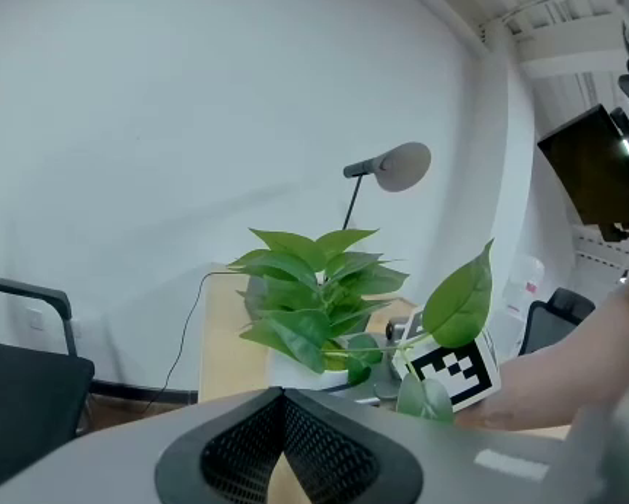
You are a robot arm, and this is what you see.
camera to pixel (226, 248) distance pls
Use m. ~0.765 metres
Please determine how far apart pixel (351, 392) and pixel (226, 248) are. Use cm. ~71.3 centimetres
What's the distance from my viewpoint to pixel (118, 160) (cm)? ~54.7 centimetres
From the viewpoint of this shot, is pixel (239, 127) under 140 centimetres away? yes
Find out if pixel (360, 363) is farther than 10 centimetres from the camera yes
